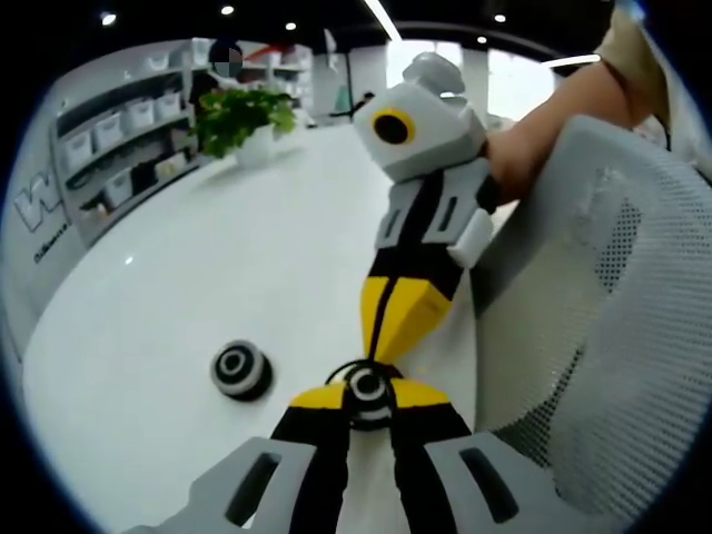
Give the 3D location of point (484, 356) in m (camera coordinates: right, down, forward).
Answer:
(0.107, 0.073, 0.181)

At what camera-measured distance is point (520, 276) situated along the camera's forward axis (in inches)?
6.99

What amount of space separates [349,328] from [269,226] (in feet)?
0.70

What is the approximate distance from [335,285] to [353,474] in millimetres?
157

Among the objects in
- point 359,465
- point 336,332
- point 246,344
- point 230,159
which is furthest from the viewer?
point 230,159

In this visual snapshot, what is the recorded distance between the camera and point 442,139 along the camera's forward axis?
0.12 m

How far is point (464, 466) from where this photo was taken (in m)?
0.04

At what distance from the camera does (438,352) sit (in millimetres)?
157

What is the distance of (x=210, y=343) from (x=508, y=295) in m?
0.27

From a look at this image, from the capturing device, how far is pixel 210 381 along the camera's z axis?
14.2 cm

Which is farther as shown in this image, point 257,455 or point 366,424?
point 366,424

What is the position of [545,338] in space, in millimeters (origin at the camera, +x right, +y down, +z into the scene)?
(134, 48, 132)

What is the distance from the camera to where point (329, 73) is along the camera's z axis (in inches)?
131.57

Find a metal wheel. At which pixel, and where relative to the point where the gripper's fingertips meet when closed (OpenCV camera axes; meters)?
[367, 383], offset (-0.001, 0.003, 0.009)

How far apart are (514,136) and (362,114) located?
0.437 feet

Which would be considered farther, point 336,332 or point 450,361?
point 336,332

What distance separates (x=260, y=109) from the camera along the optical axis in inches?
20.39

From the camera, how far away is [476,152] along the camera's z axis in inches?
4.69
